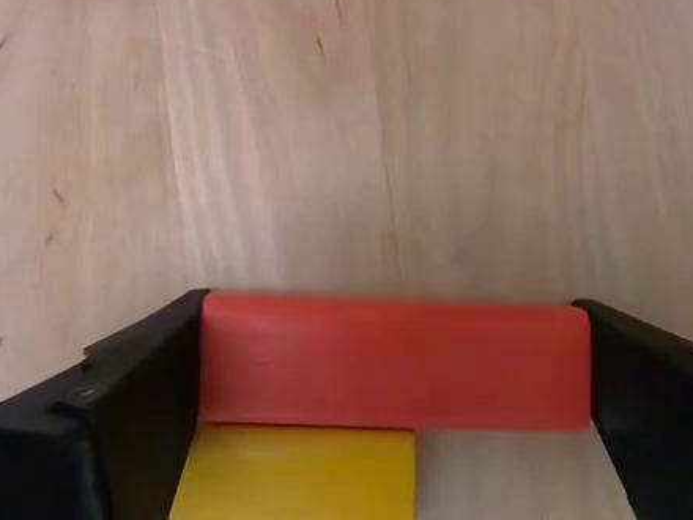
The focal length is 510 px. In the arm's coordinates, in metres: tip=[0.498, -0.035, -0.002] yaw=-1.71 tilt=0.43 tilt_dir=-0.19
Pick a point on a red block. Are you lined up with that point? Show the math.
Red block: pixel (394, 364)
Going straight down, the gripper lands at: (400, 330)
Error right in the image: about -0.002 m
Error up in the image: about -0.005 m
Image right, in the arm's axes = (cos(yaw), sin(yaw)) = (cos(-1.71), sin(-1.71)) = (-0.139, -0.990)
Image up, in the arm's axes = (-sin(yaw), cos(yaw)) = (0.990, -0.139)
Move = error right * image right + error up * image up = -0.002 * (-0.139, -0.990) + (-0.005) * (0.990, -0.139) = (-0.005, 0.003) m
New position = tip + move = (0.498, -0.035) + (-0.005, 0.003) = (0.493, -0.032) m
Distance to move = sqrt((-0.005)^2 + 0.003^2) = 0.006 m
Lined up (within 0.02 m)? 0.006 < 0.02, so yes
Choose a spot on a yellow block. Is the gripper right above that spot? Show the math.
Yellow block: pixel (295, 473)
Going straight down, the gripper lands at: (400, 330)
Error right in the image: about -0.021 m
Error up in the image: about -0.025 m
Image right, in the arm's axes = (cos(yaw), sin(yaw)) = (cos(-1.71), sin(-1.71)) = (-0.139, -0.990)
Image up, in the arm's axes = (-sin(yaw), cos(yaw)) = (0.990, -0.139)
Move = error right * image right + error up * image up = -0.021 * (-0.139, -0.990) + (-0.025) * (0.990, -0.139) = (-0.022, 0.024) m
New position = tip + move = (0.498, -0.035) + (-0.022, 0.024) = (0.476, -0.011) m
Distance to move = sqrt((-0.022)^2 + 0.024^2) = 0.033 m
Lined up (within 0.02 m)? 0.033 >= 0.02, so no
